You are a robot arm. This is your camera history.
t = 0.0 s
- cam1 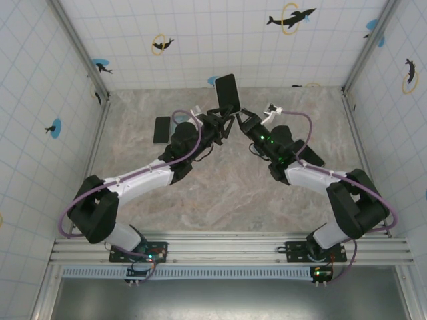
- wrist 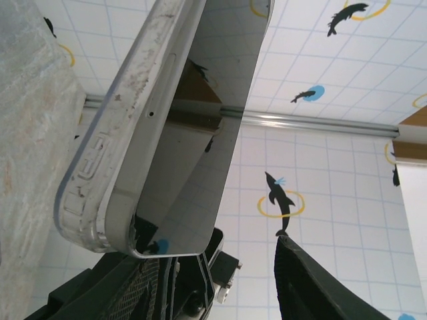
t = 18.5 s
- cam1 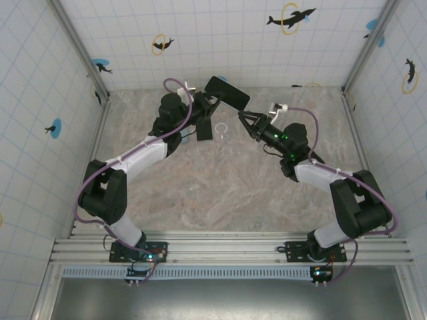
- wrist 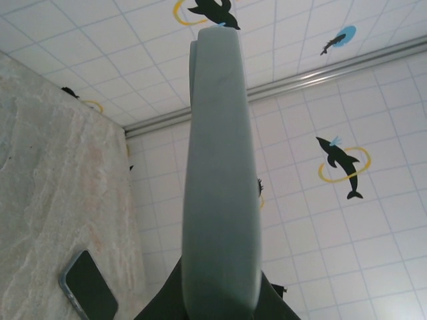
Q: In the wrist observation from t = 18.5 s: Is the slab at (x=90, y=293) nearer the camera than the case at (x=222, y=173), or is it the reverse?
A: The case
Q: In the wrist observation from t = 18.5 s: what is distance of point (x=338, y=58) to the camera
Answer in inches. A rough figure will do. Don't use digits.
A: Twenty-seven inches
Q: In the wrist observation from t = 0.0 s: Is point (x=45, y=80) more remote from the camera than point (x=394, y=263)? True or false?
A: False
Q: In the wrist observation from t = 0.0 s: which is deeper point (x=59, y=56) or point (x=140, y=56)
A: Point (x=59, y=56)
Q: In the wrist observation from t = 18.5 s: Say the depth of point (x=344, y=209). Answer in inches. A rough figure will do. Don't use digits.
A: Twenty-six inches
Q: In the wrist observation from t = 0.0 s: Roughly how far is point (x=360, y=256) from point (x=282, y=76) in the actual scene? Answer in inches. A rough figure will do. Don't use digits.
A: Twenty-one inches
